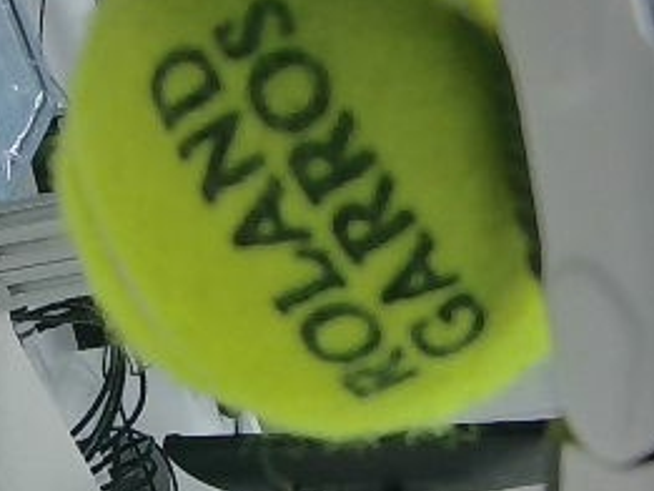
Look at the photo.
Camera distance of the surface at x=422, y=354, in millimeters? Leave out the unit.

106

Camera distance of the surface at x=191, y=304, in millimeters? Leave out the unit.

106

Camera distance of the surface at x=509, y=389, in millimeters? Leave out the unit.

115

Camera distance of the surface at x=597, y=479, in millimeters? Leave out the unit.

102

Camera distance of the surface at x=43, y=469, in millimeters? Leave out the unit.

791

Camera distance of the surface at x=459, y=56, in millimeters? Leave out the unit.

97

